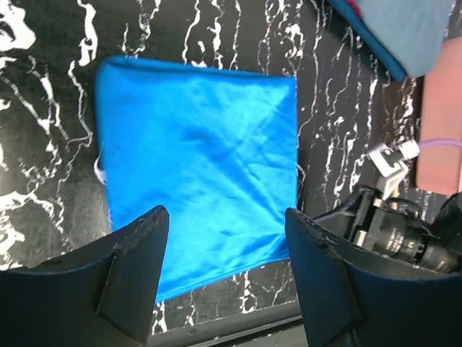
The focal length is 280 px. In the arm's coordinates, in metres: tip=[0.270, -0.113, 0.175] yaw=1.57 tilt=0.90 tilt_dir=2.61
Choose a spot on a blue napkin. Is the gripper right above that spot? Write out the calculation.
Blue napkin: pixel (196, 141)
Going straight down, the gripper lands at: (143, 178)
Gap right in the picture ≈ 0.058 m
Gap up in the picture ≈ 0.037 m
Picture right, in the arm's axes = (cos(yaw), sin(yaw)) = (cos(1.57), sin(1.57)) = (0.001, 1.000)
Picture up, in the arm's axes = (-sin(yaw), cos(yaw)) = (-1.000, 0.001)
Move = gap right × picture right + gap up × picture up = 0.058 × (0.001, 1.000) + 0.037 × (-1.000, 0.001) = (-0.037, 0.058) m
Goal = tip + move = (0.270, -0.113) + (-0.037, 0.058) = (0.233, -0.055) m
Distance to move = √((-0.037)² + 0.058²) = 0.069 m
Lined up (within 0.02 m)? 0.069 ≥ 0.02, so no
